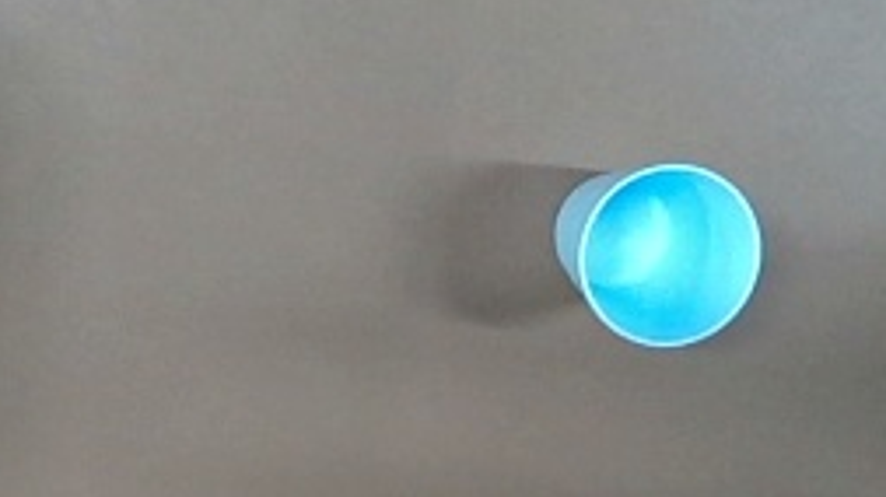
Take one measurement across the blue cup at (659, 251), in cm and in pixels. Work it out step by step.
True size ≈ 8.3 cm
Endpoints: (645, 168), (676, 344)
Size in pixels = sqrt((676 - 645)^2 + (344 - 168)^2) = 179 px
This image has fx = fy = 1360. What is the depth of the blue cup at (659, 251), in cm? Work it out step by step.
Distance from the camera = focal length * true size / size in pixels = 1360 * 8.3 / 179 = 63.1 cm
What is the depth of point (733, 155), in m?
0.65
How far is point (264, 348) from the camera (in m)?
0.66
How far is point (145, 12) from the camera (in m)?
0.62
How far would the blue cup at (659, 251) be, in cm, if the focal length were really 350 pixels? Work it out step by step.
Distance from the camera = focal length * true size / size in pixels = 350 * 8.3 / 179 = 16.2 cm
